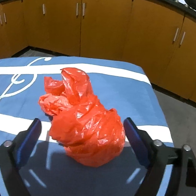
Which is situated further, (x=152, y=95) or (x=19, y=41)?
(x=19, y=41)

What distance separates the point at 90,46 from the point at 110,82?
2.734 ft

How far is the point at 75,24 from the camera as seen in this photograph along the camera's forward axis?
815 millimetres

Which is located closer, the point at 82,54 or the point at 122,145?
the point at 122,145

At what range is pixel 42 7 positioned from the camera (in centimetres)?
75.5

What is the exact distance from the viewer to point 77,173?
111mm

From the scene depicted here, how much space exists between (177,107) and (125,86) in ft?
3.174

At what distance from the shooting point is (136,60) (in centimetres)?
87.5

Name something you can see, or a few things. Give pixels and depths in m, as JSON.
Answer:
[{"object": "red bag", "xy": [83, 127], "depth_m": 0.092}]

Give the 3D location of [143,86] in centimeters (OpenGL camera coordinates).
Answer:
(9.3, 2.1, -22.1)

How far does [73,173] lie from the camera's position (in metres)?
0.111

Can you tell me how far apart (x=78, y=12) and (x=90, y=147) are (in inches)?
38.14

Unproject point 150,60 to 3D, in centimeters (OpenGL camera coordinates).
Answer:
(42.4, 28.0, -82.1)

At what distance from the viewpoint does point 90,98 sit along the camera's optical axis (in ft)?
0.375

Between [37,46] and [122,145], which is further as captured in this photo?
[37,46]

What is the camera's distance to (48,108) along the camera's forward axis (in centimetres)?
11.3

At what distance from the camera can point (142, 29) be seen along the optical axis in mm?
674

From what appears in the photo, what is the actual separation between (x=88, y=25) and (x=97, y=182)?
95.9cm
